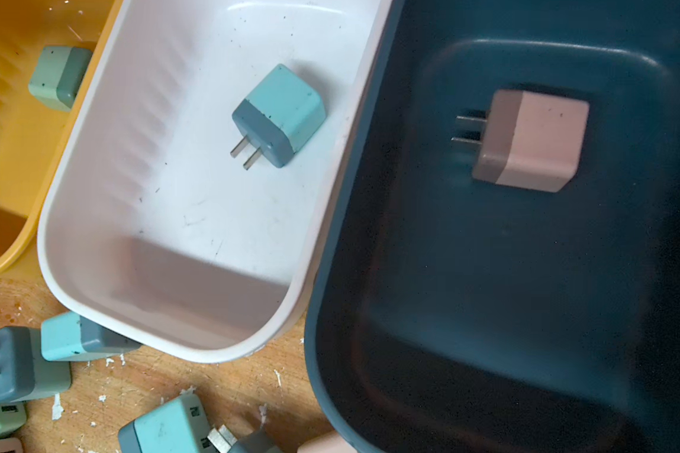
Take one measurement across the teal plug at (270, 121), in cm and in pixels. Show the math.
True size ≈ 4.5 cm
Edge pixels: (245, 98), (301, 148)
Size in the image = sqrt((301 - 245)^2 + (148 - 98)^2) = 75 px
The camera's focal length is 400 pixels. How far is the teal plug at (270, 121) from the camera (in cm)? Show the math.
Depth = focal length * true size / size in the image = 400 * 4.5 / 75 = 24.0 cm
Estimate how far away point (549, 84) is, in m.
0.232
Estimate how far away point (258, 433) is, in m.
0.230
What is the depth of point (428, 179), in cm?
24.1
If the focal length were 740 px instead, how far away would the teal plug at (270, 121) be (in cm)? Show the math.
Depth = focal length * true size / size in the image = 740 * 4.5 / 75 = 44.4 cm
